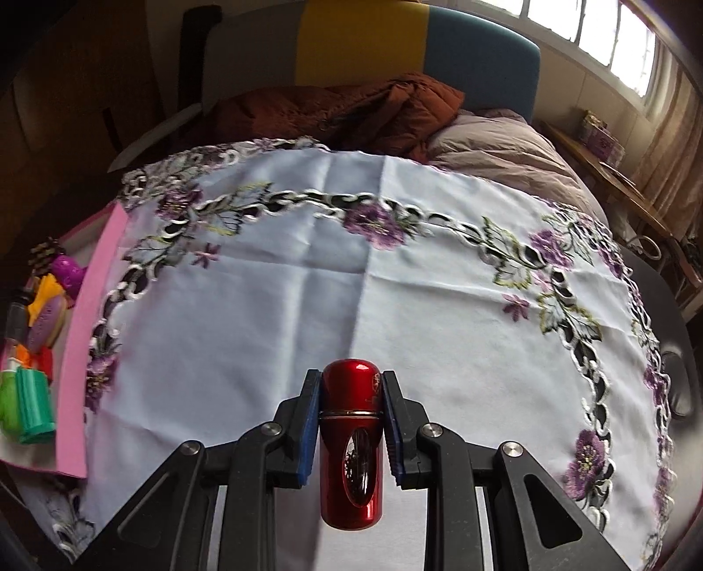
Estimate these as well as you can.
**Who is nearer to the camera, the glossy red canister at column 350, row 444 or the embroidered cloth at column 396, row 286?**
The glossy red canister

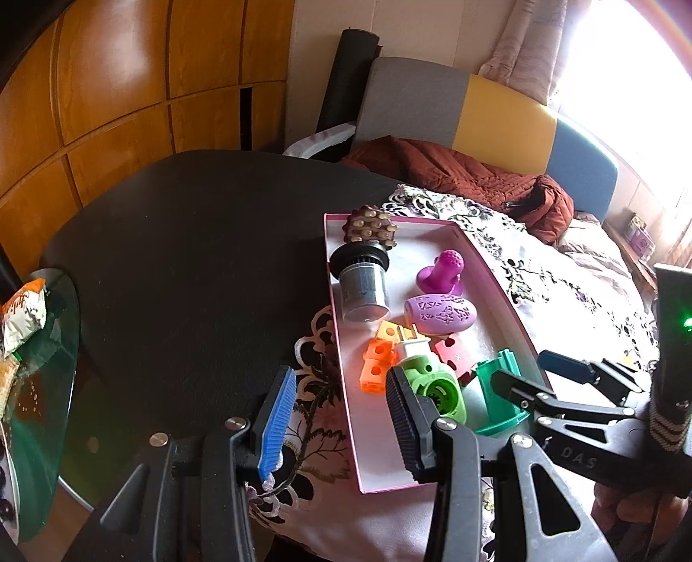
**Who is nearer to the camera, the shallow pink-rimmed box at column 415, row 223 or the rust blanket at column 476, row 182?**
The shallow pink-rimmed box

